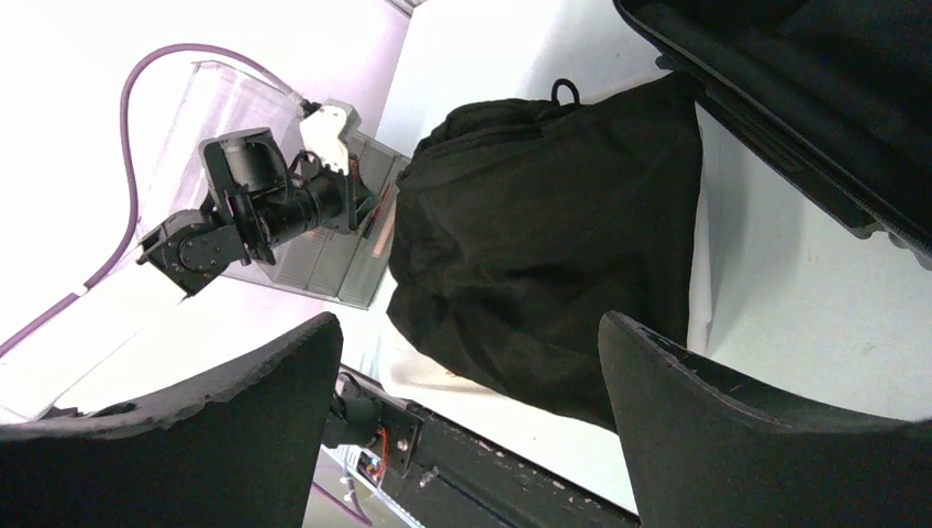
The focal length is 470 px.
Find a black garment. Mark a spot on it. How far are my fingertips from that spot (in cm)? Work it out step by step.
Where the fingertips would meet: at (467, 321), depth ≈ 14.9 cm
Black garment: at (548, 197), depth ≈ 33.7 cm
Forward = object depth - fingertip depth = 33.7 - 14.9 = 18.8 cm
Right of the fingertips ≈ 5.7 cm
Down from the fingertips ≈ -6.6 cm
Total distance = √(forward² + right² + down²) = √(18.8² + 5.7² + (-6.6)²) = 20.7 cm
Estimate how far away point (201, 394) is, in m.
0.083
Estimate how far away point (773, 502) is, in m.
0.064
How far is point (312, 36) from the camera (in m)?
0.879
